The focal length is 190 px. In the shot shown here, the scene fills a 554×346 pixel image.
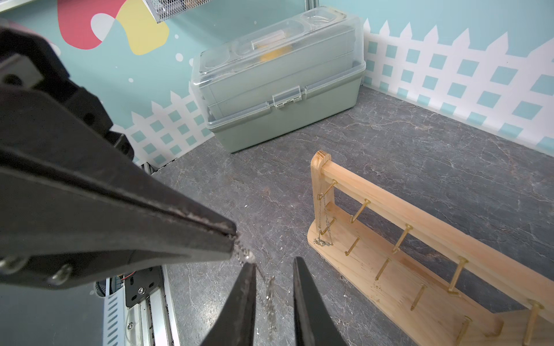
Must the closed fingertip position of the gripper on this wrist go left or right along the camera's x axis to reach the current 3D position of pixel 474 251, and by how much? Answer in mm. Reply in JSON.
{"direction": "right", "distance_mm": 157}

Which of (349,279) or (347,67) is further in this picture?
(347,67)

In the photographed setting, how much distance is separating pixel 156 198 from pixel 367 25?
71.2cm

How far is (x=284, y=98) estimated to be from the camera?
472 millimetres

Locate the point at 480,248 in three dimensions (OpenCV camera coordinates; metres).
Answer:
(0.163, 0.059, 0.151)

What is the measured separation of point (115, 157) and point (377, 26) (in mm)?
695

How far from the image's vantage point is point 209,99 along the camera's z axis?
1.506 ft

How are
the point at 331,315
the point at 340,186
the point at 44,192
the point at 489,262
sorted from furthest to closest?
the point at 331,315
the point at 340,186
the point at 489,262
the point at 44,192

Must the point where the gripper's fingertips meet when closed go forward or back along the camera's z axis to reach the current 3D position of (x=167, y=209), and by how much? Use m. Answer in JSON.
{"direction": "back", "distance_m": 0.029}

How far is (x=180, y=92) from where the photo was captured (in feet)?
1.957

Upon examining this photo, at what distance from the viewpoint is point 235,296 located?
0.244ft

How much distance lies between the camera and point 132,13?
17.88 inches

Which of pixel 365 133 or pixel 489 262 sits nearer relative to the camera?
pixel 489 262

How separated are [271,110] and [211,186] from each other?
0.790 feet

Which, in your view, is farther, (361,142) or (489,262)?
(361,142)

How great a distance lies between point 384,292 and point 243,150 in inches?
17.29

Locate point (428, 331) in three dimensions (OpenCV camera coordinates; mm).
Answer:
(201, 198, 250)

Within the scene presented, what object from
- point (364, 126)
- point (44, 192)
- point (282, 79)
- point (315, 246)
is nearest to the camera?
point (44, 192)

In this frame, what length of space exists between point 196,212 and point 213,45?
637mm

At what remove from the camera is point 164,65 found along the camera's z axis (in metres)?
0.539

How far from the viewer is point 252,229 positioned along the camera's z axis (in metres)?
0.408

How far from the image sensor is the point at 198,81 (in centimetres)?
42.2

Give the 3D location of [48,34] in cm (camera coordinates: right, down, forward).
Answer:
(-47.0, -25.9, 40.4)

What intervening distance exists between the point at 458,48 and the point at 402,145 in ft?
0.735

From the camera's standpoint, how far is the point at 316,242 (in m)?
0.347

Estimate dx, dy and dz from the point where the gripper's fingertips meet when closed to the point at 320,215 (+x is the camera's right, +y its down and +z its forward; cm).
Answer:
(7.5, 2.0, 20.9)

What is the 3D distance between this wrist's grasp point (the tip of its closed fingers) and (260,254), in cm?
29.6
